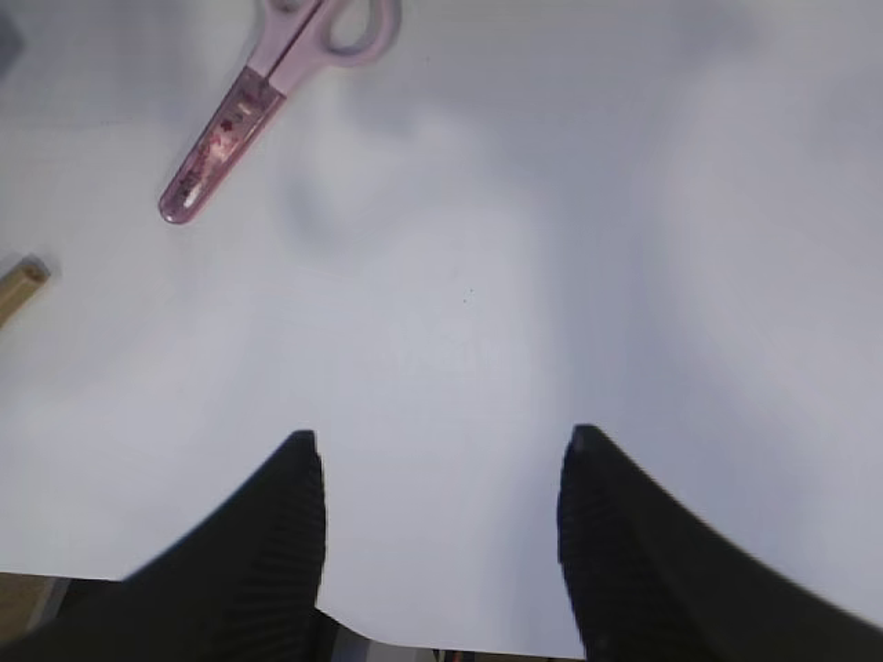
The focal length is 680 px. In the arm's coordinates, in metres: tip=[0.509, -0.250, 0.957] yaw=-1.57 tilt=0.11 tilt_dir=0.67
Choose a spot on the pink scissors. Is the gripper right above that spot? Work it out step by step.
Pink scissors: pixel (269, 95)
Going straight down, the gripper lands at: (457, 234)
Offset right in the picture ≈ -0.071 m
Offset up in the picture ≈ 0.053 m
Picture right, in the arm's axes = (cos(yaw), sin(yaw)) = (cos(-1.57), sin(-1.57)) = (0.001, -1.000)
Picture up, in the arm's axes = (-sin(yaw), cos(yaw)) = (1.000, 0.001)
Move = offset right × picture right + offset up × picture up = -0.071 × (0.001, -1.000) + 0.053 × (1.000, 0.001) = (0.053, 0.071) m
New position = tip + move = (0.509, -0.250) + (0.053, 0.071) = (0.562, -0.179) m
Length of the move = √(0.053² + 0.071²) = 0.089 m
Lined up (within 0.02 m)? 0.089 ≥ 0.02, so no
